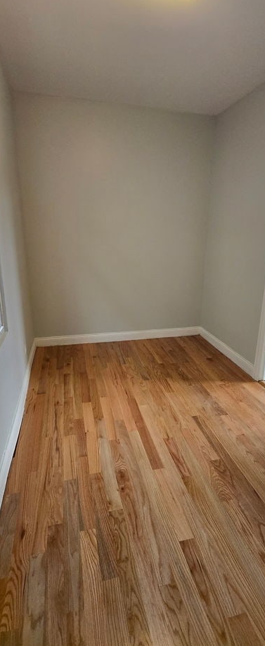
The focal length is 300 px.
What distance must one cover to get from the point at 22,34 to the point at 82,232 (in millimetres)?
1548

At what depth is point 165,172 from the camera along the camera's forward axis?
121 inches

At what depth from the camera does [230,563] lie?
48.9 inches

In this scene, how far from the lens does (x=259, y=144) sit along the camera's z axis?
239 centimetres

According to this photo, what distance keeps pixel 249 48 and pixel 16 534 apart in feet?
10.1

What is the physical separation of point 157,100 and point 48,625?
11.7ft

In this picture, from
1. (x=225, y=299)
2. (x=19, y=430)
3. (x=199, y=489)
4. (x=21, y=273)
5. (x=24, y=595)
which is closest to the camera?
(x=24, y=595)

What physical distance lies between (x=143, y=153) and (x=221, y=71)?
3.28 feet

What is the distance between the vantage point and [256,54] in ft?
6.32

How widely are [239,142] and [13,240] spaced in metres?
2.20

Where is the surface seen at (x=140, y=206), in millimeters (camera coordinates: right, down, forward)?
(84, -1256, 3121)

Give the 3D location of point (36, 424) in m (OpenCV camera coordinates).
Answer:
(-0.66, 0.70, 2.08)

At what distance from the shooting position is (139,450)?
1.84m

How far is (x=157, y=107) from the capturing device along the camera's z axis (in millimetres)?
2845

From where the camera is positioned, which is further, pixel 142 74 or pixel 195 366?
pixel 195 366

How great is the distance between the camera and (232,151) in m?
2.78

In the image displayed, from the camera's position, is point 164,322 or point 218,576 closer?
point 218,576

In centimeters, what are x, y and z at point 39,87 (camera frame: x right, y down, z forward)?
(-80, -203, 249)

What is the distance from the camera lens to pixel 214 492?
5.11ft

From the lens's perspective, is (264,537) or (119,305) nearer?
(264,537)

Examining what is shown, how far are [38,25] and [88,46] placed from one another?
0.33 m

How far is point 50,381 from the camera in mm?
2624

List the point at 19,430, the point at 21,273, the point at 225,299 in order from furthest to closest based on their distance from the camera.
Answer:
the point at 225,299 > the point at 21,273 > the point at 19,430
